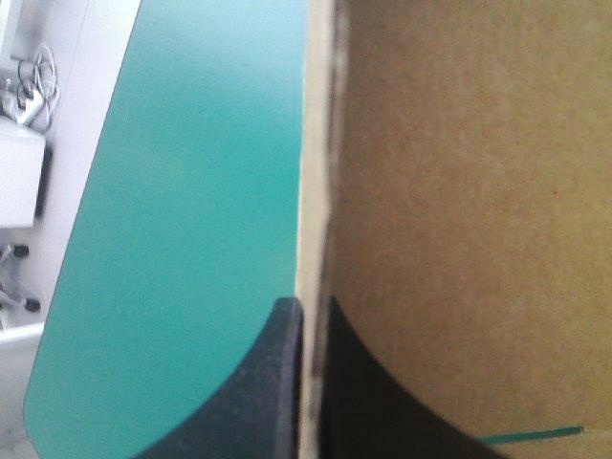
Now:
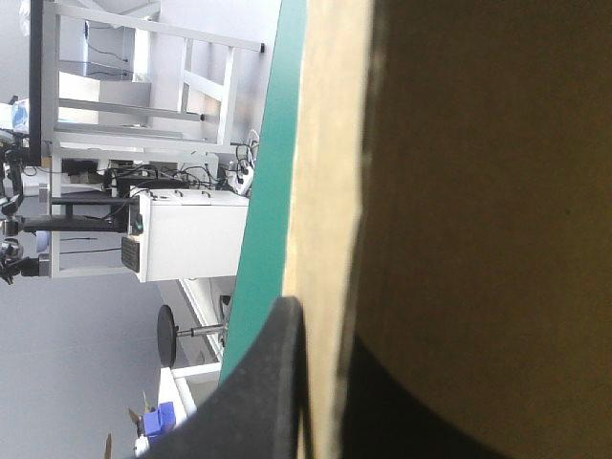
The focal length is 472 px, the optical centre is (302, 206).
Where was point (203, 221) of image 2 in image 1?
out of view
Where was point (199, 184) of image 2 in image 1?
out of view
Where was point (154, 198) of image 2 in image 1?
out of view
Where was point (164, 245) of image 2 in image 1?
out of view
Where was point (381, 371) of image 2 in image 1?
on the gripper
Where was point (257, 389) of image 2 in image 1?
on the gripper
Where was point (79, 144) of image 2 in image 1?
out of view
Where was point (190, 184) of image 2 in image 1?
out of view
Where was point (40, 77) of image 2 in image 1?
out of view
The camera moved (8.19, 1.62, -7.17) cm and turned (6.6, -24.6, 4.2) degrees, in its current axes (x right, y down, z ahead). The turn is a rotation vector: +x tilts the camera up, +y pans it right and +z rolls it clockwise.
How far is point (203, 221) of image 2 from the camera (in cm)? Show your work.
Same point in image 1: out of view, so can't triangulate
Depth by eye ~ 246.1 cm
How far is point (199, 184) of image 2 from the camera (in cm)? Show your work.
Same point in image 1: out of view, so can't triangulate
Depth by eye ~ 280.9 cm
